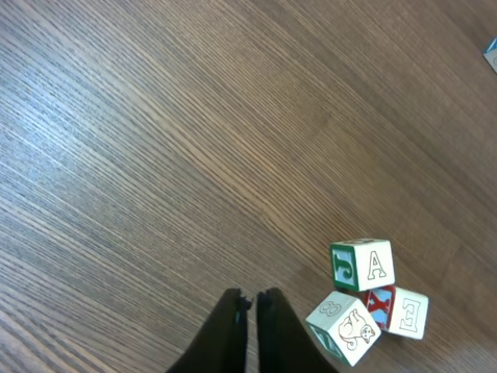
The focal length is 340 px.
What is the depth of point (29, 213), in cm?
18.2
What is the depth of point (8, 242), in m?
0.18
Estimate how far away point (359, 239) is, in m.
0.26
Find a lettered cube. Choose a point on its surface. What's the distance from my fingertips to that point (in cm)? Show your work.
Where the fingertips would meet: at (253, 306), depth ≈ 9.5 cm
Lettered cube: at (362, 256), depth ≈ 22.0 cm
Forward = object depth − fingertip depth = 22.0 − 9.5 = 12.5 cm
Right of the fingertips ≈ 6.9 cm
Down from the fingertips ≈ 1.2 cm
Straight-line distance = √(forward² + right² + down²) = √(12.5² + 6.9² + 1.2²) = 14.3 cm
